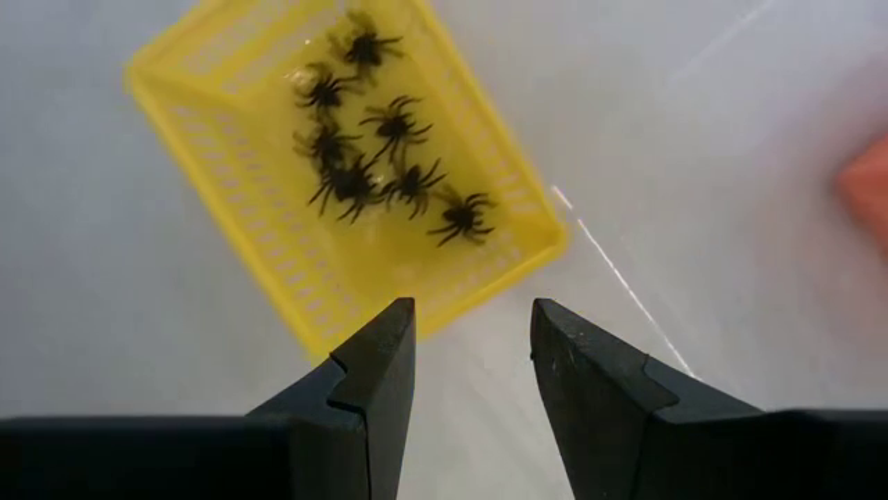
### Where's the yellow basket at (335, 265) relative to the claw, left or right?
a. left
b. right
a.

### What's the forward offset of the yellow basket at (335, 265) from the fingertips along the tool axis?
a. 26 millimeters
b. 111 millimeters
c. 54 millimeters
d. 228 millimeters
b.

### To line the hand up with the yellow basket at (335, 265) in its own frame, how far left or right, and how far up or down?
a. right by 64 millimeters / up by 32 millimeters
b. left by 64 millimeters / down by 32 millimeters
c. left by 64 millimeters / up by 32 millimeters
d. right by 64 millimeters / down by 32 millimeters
b.

